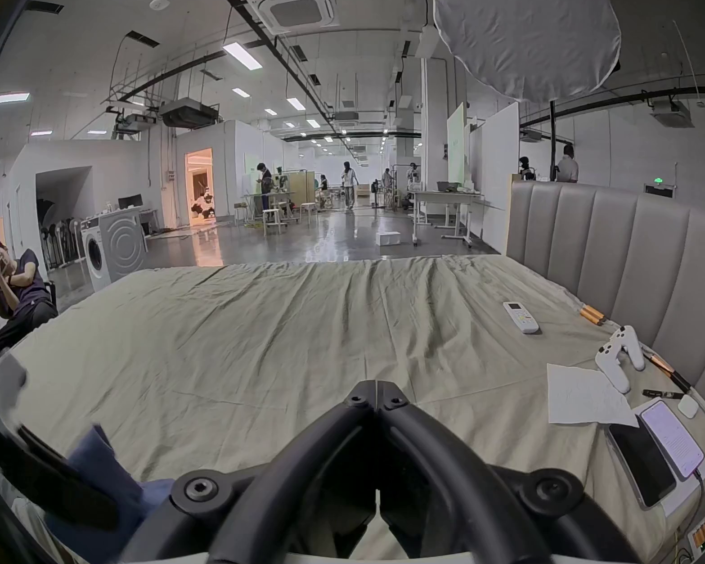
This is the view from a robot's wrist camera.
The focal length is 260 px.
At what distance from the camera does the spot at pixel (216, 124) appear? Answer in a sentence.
Relative to the camera, the spot at pixel (216, 124) sits at a depth of 579.3 centimeters.

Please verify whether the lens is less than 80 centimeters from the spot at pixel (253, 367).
Yes.

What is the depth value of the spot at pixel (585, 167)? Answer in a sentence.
The spot at pixel (585, 167) lies at roughly 504.2 centimeters from the camera.

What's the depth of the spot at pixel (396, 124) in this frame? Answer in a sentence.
Looking through the camera, the spot at pixel (396, 124) is about 639.5 centimeters away.

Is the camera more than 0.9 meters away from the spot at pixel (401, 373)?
No.

